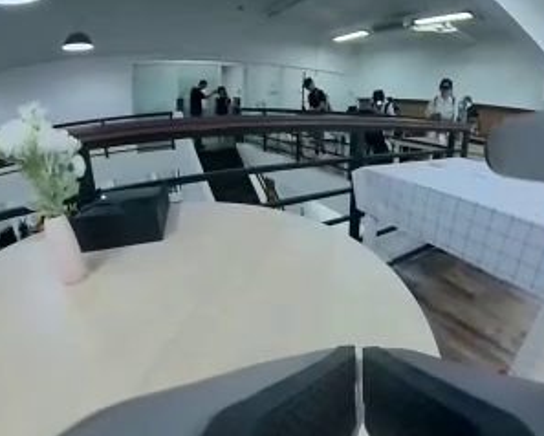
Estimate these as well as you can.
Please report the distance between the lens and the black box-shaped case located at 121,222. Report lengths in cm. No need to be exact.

59cm

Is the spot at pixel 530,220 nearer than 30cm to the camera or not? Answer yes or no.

no

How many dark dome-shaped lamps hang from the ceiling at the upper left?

Just one.

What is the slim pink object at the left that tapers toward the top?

It is a vase.

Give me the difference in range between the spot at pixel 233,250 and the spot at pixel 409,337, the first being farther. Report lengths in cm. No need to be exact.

26cm

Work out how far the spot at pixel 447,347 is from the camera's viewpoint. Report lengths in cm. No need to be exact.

99cm

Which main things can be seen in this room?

There is a round table, a pink vase of white flowers, a black box, a table with a checked cloth, dark railings, several people, ceiling lights and gripper fingers.

